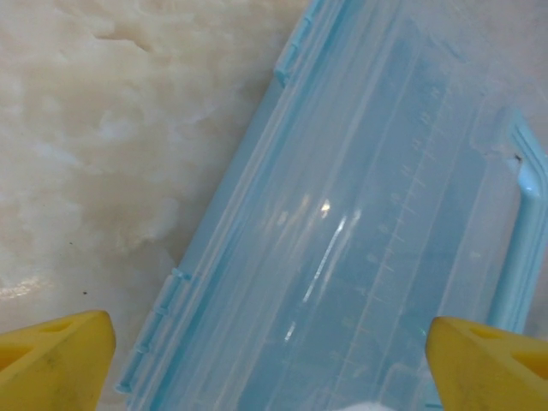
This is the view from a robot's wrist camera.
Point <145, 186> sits 19 cm from the camera.
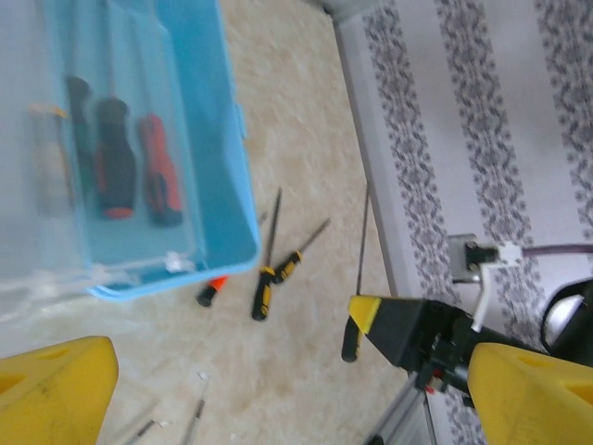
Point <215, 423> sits 34 cm from the camera.
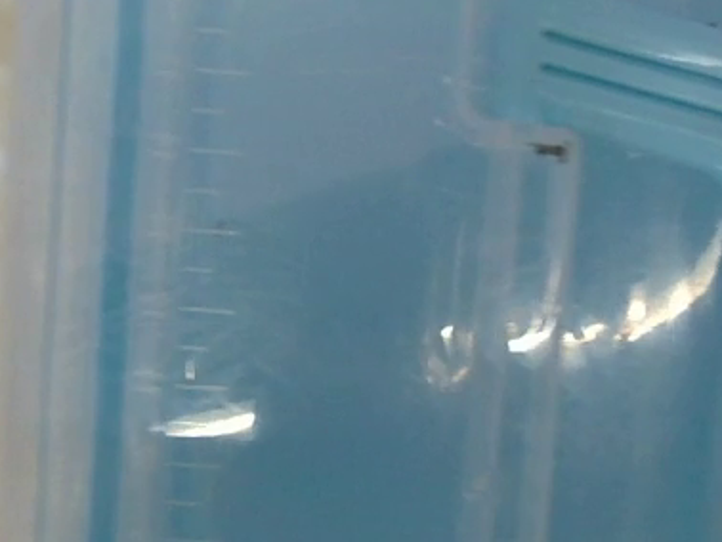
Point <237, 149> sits 22 cm from the camera.
